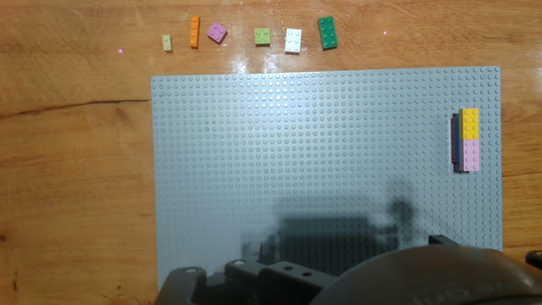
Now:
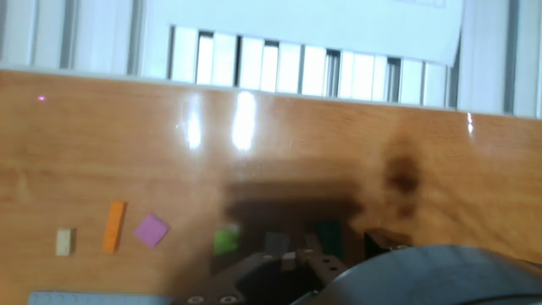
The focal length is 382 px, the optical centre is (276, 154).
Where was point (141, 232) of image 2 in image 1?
[211, 33]
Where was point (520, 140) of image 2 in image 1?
out of view
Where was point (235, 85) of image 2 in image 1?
out of view
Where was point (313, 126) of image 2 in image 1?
out of view
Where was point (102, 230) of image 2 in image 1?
[187, 38]
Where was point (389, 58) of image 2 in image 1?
out of view
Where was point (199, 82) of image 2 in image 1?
out of view
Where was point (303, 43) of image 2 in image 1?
out of view
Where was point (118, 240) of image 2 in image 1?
[197, 42]
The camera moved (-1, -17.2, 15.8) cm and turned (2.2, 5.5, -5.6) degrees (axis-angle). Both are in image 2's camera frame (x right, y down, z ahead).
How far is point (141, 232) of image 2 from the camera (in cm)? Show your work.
Same point in image 1: (211, 33)
Lens distortion: small
Without the rotation = (211, 33) rotated by (-2.2, -5.5, 5.6) degrees = (185, 39)
Shift in y = 39 − 232 = -193 px
Pixels from centre = 39 − 154 = -115 px
Depth = (focal length × move down − pixels from centre × move ahead) / shift = (382 × (-17.2) − (-115) × 15.8) / (-193) = (-6570.4 − (-1817)) / (-193) = -4753.4 / (-193) = 24.6 cm
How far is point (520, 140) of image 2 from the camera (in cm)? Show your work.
Same point in image 1: out of view, so can't triangulate
Depth by eye ≈ 28.6 cm
